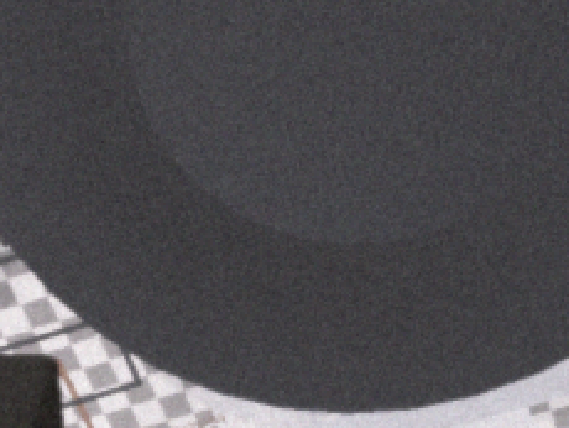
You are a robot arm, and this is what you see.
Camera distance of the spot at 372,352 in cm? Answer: approx. 30.9 centimeters
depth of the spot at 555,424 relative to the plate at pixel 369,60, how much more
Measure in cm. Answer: approx. 5.8 centimeters
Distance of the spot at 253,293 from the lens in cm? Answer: approx. 30.5 centimeters
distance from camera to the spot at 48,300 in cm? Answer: approx. 31.6 centimeters
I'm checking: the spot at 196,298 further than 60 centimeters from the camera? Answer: no
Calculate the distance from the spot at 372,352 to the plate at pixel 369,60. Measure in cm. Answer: approx. 8.7 centimeters
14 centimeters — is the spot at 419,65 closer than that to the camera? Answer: no
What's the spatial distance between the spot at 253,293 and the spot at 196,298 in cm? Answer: approx. 1.7 centimeters
